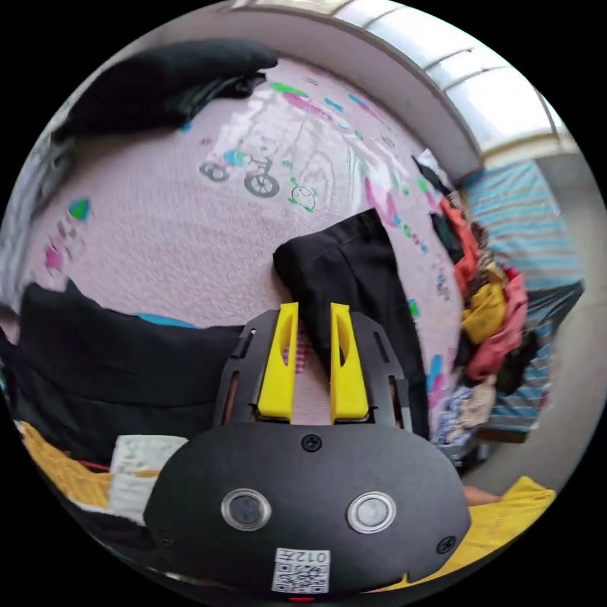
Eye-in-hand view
### Compare the depth of the spot at pixel (306,418) and the spot at pixel (159,367). Which is farther? Use a full sentence.
Of the spot at pixel (306,418) and the spot at pixel (159,367), the one farther from the camera is the spot at pixel (306,418).

### How far does the camera sit from the spot at pixel (435,282)? Use a full sentence.
The distance between the lens and the spot at pixel (435,282) is 54.8 cm.

### In three-dimensional space, how far apart are the spot at pixel (306,418) and the spot at pixel (203,222)? Use a full sentence.
The straight-line distance between the spot at pixel (306,418) and the spot at pixel (203,222) is 34.3 cm.

### Which of these two is further from the camera: the spot at pixel (360,384), the spot at pixel (160,256)? Use a full sentence.
In terms of distance to the camera, between the spot at pixel (360,384) and the spot at pixel (160,256) the larger belongs to the spot at pixel (160,256).

### Estimate the distance between the camera and the spot at pixel (209,277). Use a full sentence.
The estimated depth of the spot at pixel (209,277) from the camera is 21.3 cm.

### Please tell me the depth of the spot at pixel (203,222) as seen from the camera. Use a full sentence.
The distance from the camera to the spot at pixel (203,222) is 21.1 cm.

### How far is the spot at pixel (435,282) to the spot at pixel (360,384)? Use a full sentence.
The spot at pixel (360,384) lies at a distance from the spot at pixel (435,282) of about 66.2 cm.

